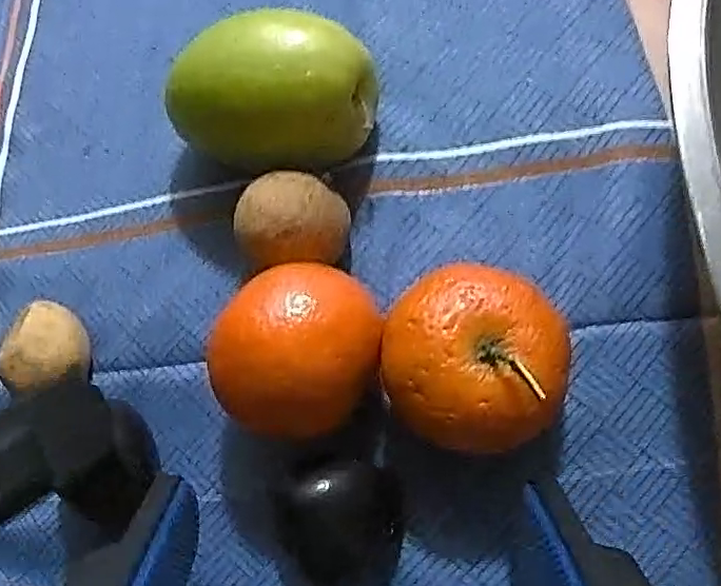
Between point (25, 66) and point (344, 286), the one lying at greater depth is point (25, 66).
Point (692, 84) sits 11 centimetres from the camera.
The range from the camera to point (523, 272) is 14 centimetres.
